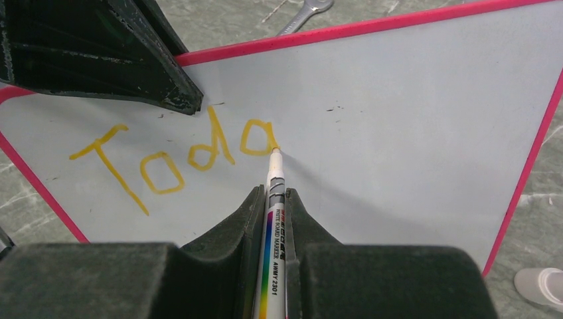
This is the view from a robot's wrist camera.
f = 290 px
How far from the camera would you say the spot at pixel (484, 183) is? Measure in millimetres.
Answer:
222
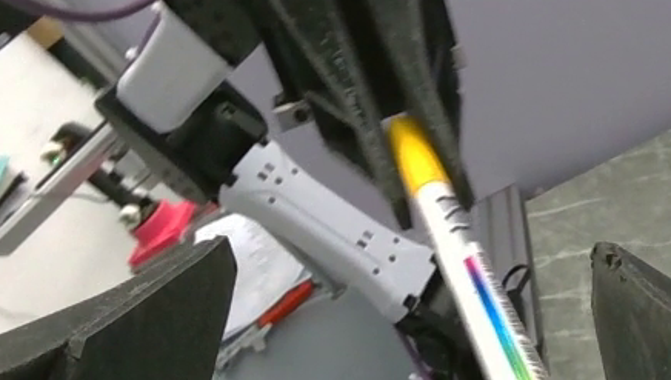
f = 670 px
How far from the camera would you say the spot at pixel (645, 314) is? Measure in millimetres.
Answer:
105
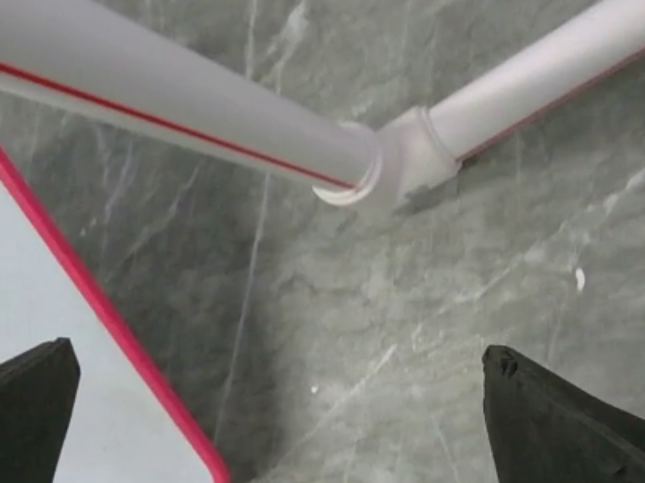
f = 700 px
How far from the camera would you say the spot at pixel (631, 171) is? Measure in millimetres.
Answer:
274
